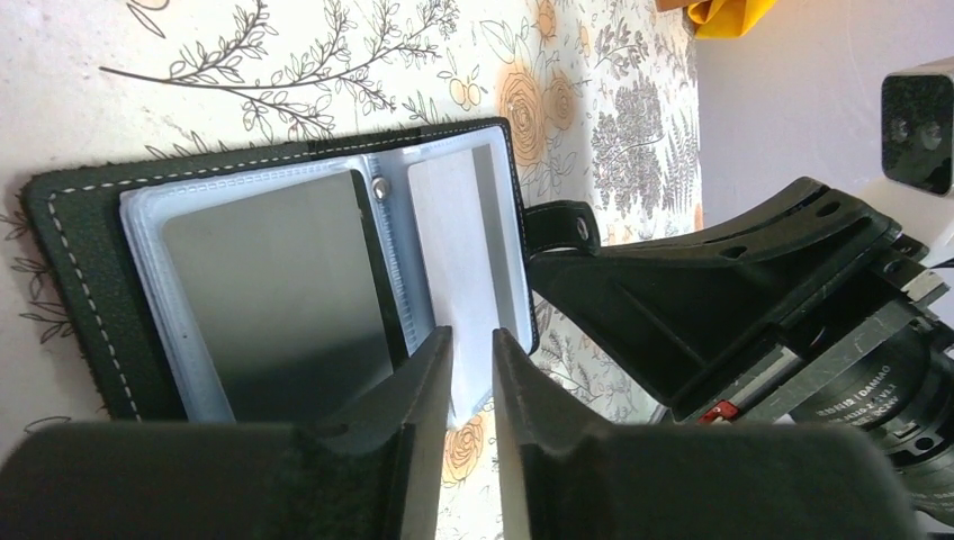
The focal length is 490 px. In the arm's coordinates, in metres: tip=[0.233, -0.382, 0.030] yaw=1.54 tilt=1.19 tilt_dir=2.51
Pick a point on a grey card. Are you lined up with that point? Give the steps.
Grey card: pixel (276, 259)
Where the gripper would land if it went straight down: (414, 330)
Offset right in the picture: about -0.056 m
Offset up in the picture: about 0.022 m
Picture right, in the arm's axes = (cos(yaw), sin(yaw)) = (cos(1.54), sin(1.54)) = (0.031, 1.000)
Picture up, in the arm's axes = (-sin(yaw), cos(yaw)) = (-1.000, 0.031)
Move = offset right * picture right + offset up * picture up = -0.056 * (0.031, 1.000) + 0.022 * (-1.000, 0.031) = (-0.024, -0.055) m
Target = tip + move = (0.233, -0.382) + (-0.024, -0.055) = (0.209, -0.437) m
Distance to move = sqrt((-0.024)^2 + (-0.055)^2) = 0.060 m
Lined up (within 0.02 m)? 0.060 >= 0.02, so no
